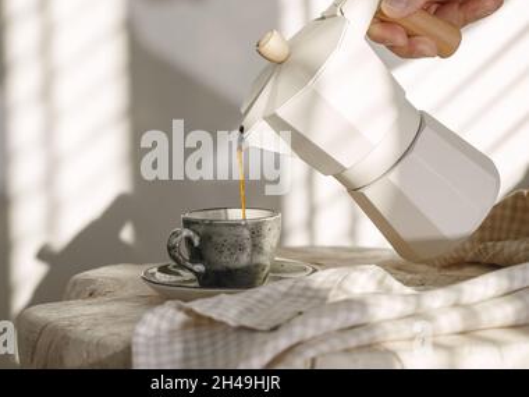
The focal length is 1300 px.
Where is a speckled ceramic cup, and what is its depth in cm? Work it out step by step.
Location: (227, 245)
Endpoints: (169, 248), (277, 241)
Apparent size = √((277 − 169)² + (248 − 241)²) = 108 px
Actual size ≈ 7.8 cm
Distance = focal length × actual size ÷ apparent size = 1300 × 7.8 ÷ 108 = 93.9 cm
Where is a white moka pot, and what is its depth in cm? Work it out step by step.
Location: (370, 128)
Endpoints: (276, 34), (465, 237)
Apparent size = √((465 − 276)² + (237 − 34)²) = 277 px
Actual size ≈ 21.1 cm
Distance = focal length × actual size ÷ apparent size = 1300 × 21.1 ÷ 277 = 99.0 cm
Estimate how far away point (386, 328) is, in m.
0.828
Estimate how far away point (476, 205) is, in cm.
101.4
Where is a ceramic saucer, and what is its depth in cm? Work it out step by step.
Location: (192, 290)
Endpoints: (148, 284), (315, 270)
Apparent size = √((315 − 148)² + (284 − 270)²) = 168 px
Actual size ≈ 12.5 cm
Distance = focal length × actual size ÷ apparent size = 1300 × 12.5 ÷ 168 = 96.7 cm
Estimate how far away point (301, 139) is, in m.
0.980
